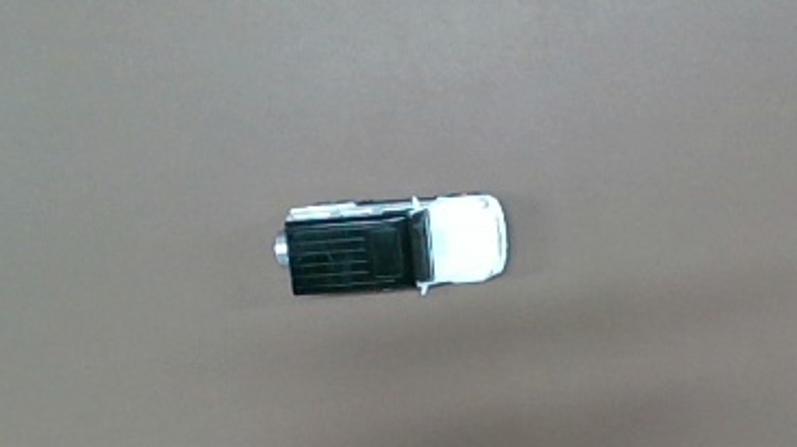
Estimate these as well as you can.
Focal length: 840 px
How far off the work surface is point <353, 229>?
4.8 cm
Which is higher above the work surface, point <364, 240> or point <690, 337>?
point <364, 240>
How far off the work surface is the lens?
50.8 cm
